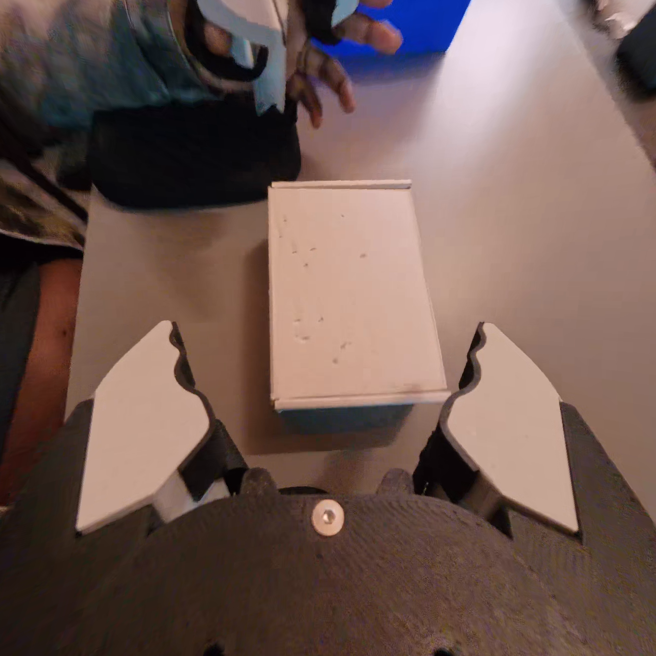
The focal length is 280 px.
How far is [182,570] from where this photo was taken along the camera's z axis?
43mm

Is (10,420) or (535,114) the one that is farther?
(535,114)

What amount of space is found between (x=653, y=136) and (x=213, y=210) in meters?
0.48

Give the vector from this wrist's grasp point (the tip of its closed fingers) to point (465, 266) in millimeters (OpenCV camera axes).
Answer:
(125, -47, 104)

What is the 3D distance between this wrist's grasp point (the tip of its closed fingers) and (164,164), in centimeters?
21.3

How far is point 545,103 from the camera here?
314mm

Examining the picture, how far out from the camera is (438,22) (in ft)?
0.98

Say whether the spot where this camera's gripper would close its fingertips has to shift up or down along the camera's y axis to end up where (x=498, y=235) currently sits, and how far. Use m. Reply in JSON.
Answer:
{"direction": "up", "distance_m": 0.079}

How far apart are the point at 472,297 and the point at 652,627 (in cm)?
22.5

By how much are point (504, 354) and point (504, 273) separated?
0.19m

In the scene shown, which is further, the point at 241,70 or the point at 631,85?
the point at 631,85

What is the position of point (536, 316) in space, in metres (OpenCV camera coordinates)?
(0.181, -0.010, 0.239)

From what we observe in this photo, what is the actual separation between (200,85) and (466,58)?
0.31 m

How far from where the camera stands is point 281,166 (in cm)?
24.7

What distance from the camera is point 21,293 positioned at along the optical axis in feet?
0.69

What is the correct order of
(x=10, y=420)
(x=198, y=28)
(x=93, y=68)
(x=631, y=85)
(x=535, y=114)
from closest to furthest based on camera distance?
1. (x=198, y=28)
2. (x=10, y=420)
3. (x=93, y=68)
4. (x=535, y=114)
5. (x=631, y=85)

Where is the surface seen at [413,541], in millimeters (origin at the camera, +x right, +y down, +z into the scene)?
(15, 36, 47)

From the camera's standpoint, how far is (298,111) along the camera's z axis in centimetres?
28.9

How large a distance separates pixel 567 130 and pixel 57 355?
53.7cm

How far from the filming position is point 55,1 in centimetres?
20.4

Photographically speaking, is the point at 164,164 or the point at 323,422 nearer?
the point at 323,422

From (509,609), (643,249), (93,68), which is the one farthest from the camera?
(643,249)

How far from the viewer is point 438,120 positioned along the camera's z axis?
29.6 centimetres

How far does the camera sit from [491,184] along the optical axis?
0.28 metres

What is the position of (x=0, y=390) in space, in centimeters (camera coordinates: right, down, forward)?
(-22.7, 4.3, 19.0)

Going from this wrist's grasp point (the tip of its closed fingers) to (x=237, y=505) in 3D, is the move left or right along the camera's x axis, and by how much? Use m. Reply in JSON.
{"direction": "left", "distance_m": 0.017}

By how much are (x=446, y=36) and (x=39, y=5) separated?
380 millimetres
